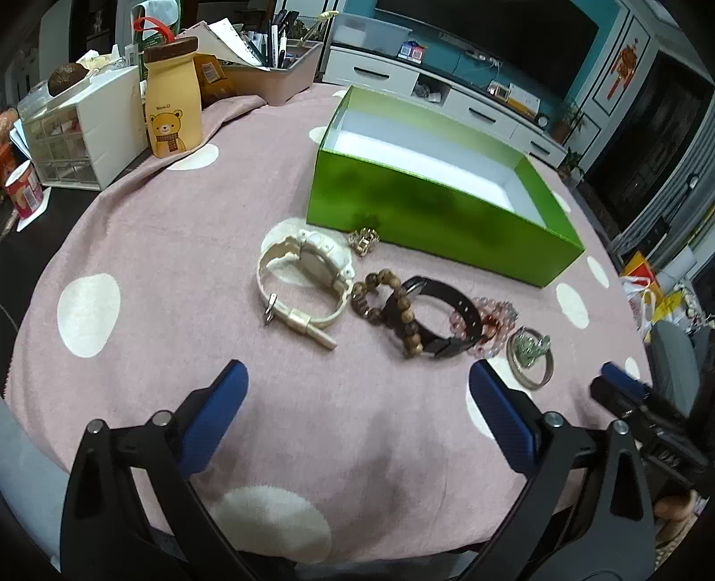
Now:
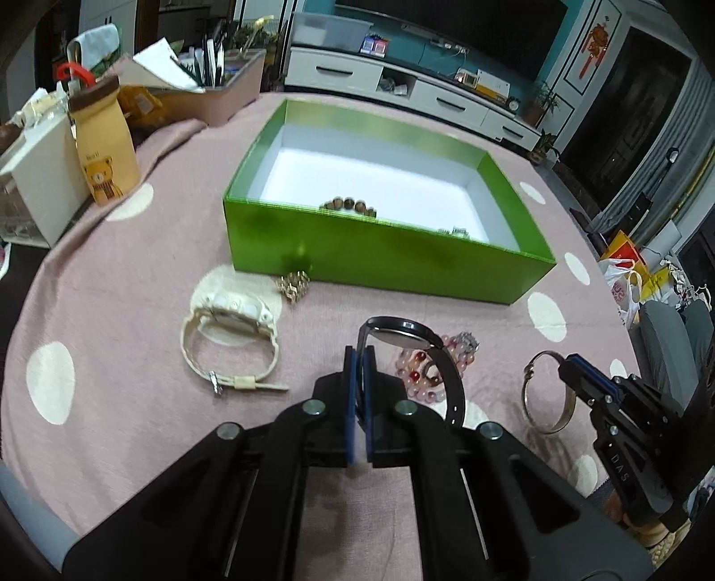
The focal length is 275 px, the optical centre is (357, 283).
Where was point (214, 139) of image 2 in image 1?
[275, 115]
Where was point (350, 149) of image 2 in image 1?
[404, 139]
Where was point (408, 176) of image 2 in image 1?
[453, 169]
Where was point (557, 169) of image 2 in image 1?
[581, 188]
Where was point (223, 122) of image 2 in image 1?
[282, 103]
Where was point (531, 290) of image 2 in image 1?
[559, 278]
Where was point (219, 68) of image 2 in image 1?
[282, 52]
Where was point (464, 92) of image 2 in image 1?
[496, 104]
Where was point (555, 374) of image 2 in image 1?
[580, 355]
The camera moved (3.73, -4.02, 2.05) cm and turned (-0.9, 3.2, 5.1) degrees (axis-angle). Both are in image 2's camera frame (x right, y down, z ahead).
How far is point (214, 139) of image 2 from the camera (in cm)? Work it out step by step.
Same point in image 1: (275, 115)
Lens distortion: too large to triangulate
Depth by eye ≈ 30.7 cm
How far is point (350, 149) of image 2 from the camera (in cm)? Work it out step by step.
Same point in image 1: (404, 139)
Lens distortion: too large to triangulate
Depth by eye ≈ 32.3 cm
